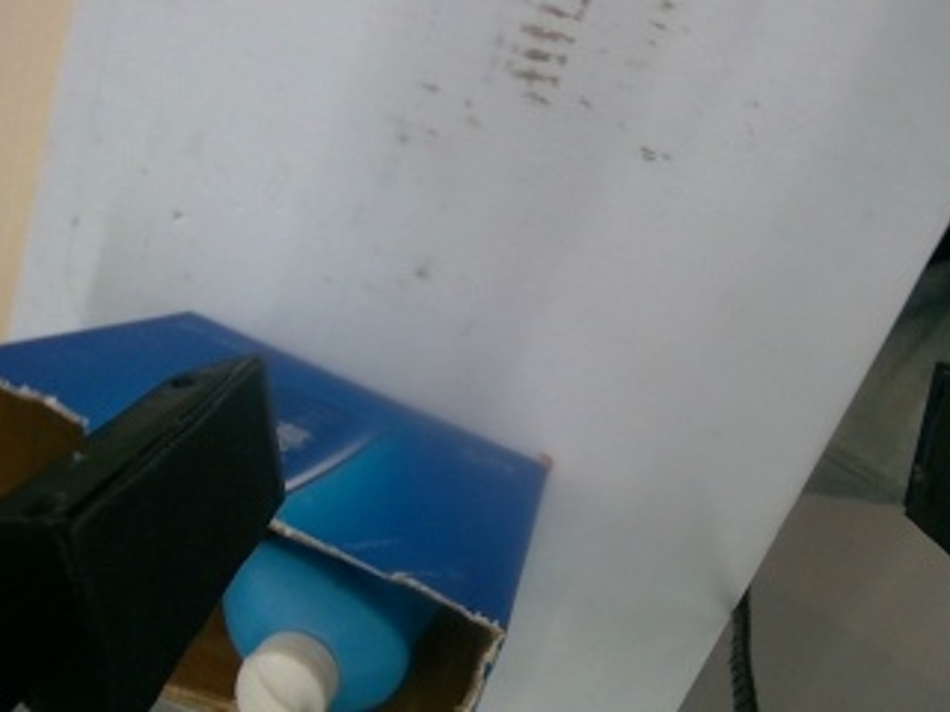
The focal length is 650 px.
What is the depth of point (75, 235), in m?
0.402
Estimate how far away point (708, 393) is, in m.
0.378
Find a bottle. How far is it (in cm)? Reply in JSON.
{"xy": [325, 627], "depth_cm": 23.8}
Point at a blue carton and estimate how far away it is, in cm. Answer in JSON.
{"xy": [411, 496], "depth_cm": 29.7}
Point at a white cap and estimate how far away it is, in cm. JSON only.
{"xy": [289, 674], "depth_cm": 22.1}
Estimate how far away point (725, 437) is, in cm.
38.2
